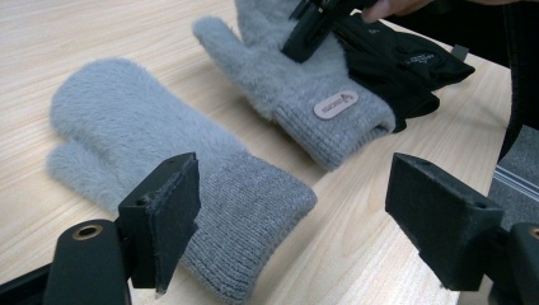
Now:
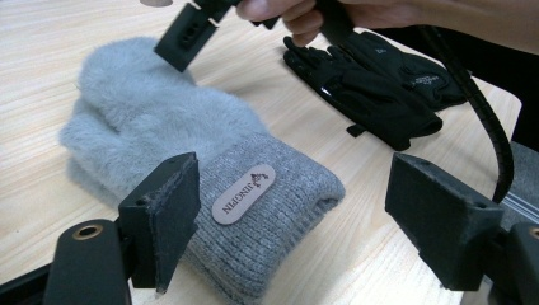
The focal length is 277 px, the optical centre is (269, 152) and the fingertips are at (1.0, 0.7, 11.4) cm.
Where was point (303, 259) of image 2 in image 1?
[297, 248]
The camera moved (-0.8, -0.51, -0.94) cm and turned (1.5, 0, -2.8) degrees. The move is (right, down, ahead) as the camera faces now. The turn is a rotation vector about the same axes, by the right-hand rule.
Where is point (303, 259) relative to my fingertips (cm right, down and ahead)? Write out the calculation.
Match in image 1: (297, 248)
Lens distortion: small
With the camera's turn undone = (297, 248) rotated by (-1.5, 0, 2.8) degrees = (292, 257)
Parallax in x = 292 − 303 = -11 px
Pixels from centre = 292 − 269 = 23 px
Depth = (focal length × move right − pixels from centre × move ahead) / parallax = (277 × (-0.8) − 23 × (-0.94)) / (-11) = (-221.6 − (-21.62)) / (-11) = -199.98 / (-11) = 18.2 cm
Right of the camera = (x − centre x) × depth / focal length = (303 − 269) × 18.2 / 277 = 2.2 cm
Down from the camera = (y − centre y) × depth / focal length = (259 − 152) × 18.2 / 277 = 7.0 cm
Offset = (right, down, depth) − fingertips = (2.2, 7.0, 18.2) − (1.0, 0.7, 11.4) = (1.2, 6.3, 6.8) cm
Between the fingers? no
